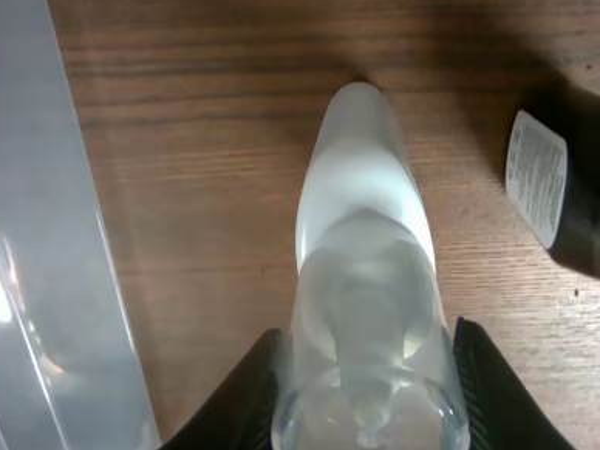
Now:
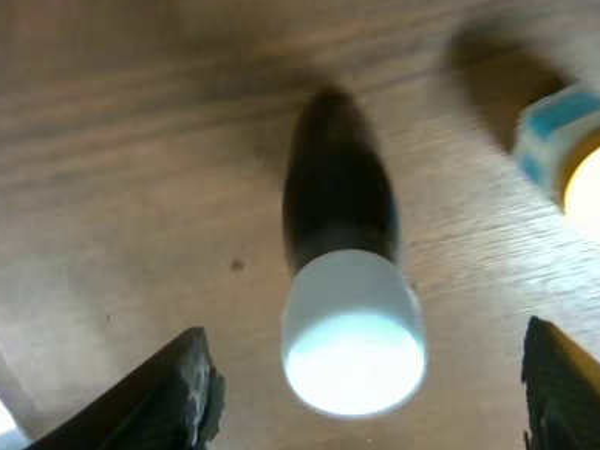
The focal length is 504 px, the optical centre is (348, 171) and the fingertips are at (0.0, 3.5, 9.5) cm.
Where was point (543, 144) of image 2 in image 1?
out of view
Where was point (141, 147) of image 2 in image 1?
[362, 100]
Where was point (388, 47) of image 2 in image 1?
out of view
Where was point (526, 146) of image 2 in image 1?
out of view
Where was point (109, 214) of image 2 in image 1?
[297, 163]
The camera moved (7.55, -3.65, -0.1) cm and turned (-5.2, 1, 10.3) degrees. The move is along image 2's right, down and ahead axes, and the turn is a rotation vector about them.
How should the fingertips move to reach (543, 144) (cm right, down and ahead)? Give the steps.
Same point in image 1: out of view, so can't triangulate
Depth ~ 17.4 cm
Right of the camera = (x - centre x) * depth / focal length = (543 - 348) * 17.4 / 504 = 6.7 cm
Down from the camera = (y - centre y) * depth / focal length = (144 - 171) * 17.4 / 504 = -0.9 cm
From the fingertips = (right, down, depth) - fingertips = (6.7, -0.9, 17.4) - (0.0, 3.5, 9.5) = (6.7, -4.4, 7.9) cm
Would closing now pinch that exact spot? no
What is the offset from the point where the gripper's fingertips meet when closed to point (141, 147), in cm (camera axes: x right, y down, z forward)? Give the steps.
Same point in image 1: (362, 100)
Lens distortion: small
Corrected for the turn = (362, 100) rotated by (5.2, -1, -10.3) degrees = (336, 52)
Shift in x = 336 - 141 = 195 px
Pixels from centre = 336 - 348 = -12 px
Depth = (focal length * move right - pixels from centre * move ahead) / shift = (504 * 7.55 - (-12) * (-0.1)) / 195 = (3805.2 - 1.2) / 195 = 3804 / 195 = 19.5 cm
Right of the camera = (x - centre x) * depth / focal length = (141 - 348) * 19.5 / 504 = -8.0 cm
Down from the camera = (y - centre y) * depth / focal length = (147 - 171) * 19.5 / 504 = -0.9 cm
From the fingertips = (right, down, depth) - fingertips = (-8.0, -0.9, 19.5) - (0.0, 3.5, 9.5) = (-8.0, -4.4, 10.0) cm
Would closing now pinch that exact spot? no
